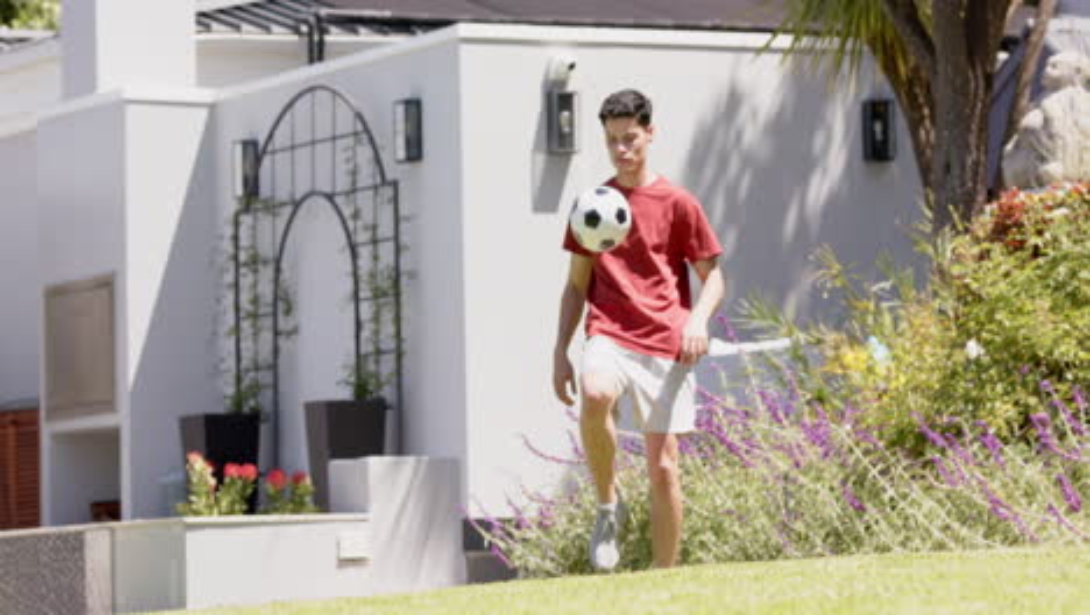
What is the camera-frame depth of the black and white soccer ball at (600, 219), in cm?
994.5
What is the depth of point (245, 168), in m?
16.52
